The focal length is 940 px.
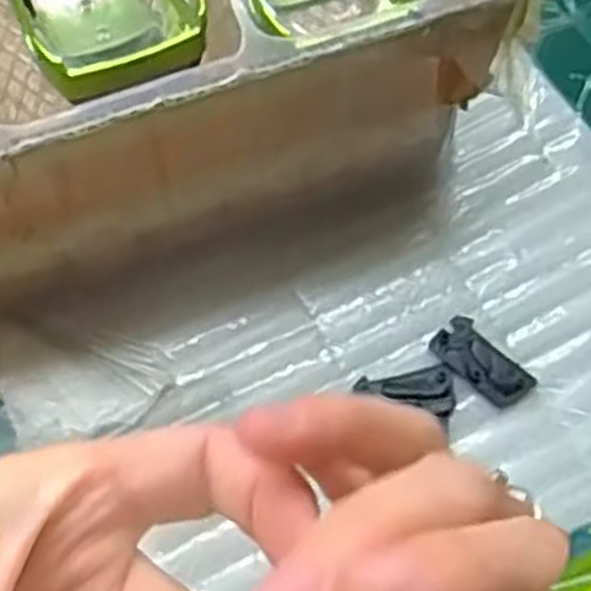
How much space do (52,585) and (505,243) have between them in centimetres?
22.5

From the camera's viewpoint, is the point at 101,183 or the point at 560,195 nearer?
the point at 101,183

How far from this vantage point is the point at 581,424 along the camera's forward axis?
12.77 inches

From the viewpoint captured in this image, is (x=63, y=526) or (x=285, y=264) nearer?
(x=63, y=526)

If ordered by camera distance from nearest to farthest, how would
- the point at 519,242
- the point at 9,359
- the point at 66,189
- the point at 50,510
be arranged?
the point at 50,510, the point at 66,189, the point at 9,359, the point at 519,242

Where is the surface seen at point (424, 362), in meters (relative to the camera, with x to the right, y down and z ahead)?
(0.044, 0.022, 0.329)

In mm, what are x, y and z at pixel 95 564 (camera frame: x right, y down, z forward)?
(-37, 49, 175)

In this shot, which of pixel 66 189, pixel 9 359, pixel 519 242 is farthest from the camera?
pixel 519 242

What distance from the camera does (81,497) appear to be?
175 mm

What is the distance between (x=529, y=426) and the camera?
0.32m

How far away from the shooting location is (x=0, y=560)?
16.3cm

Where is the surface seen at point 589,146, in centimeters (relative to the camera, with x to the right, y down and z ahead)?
(11.2, -5.8, 36.9)

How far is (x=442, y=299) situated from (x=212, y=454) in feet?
0.56

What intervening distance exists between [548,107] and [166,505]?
0.843 feet

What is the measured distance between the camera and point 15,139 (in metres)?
0.25

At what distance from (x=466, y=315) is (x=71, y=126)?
0.514 ft

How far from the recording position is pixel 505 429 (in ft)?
1.06

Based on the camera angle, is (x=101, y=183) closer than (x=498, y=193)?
Yes

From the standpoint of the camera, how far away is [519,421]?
1.064ft

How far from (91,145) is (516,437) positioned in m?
0.17

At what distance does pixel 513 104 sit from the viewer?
37.4 cm

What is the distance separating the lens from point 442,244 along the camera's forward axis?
347 mm

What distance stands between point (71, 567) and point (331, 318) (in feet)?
0.58
